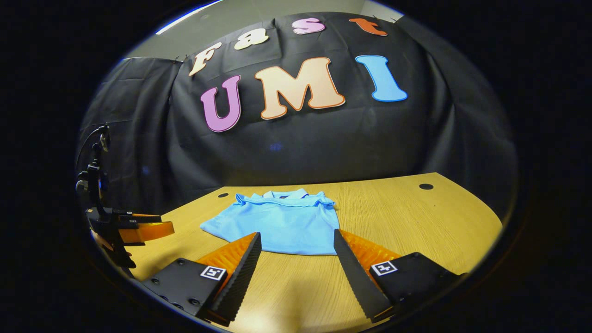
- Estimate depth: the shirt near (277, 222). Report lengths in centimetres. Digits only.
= 35.4
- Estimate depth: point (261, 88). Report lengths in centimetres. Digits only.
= 56.1
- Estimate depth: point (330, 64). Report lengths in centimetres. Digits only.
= 47.2
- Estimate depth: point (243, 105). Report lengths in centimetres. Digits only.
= 59.8
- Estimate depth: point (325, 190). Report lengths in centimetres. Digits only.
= 53.0
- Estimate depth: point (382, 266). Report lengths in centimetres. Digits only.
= 6.2
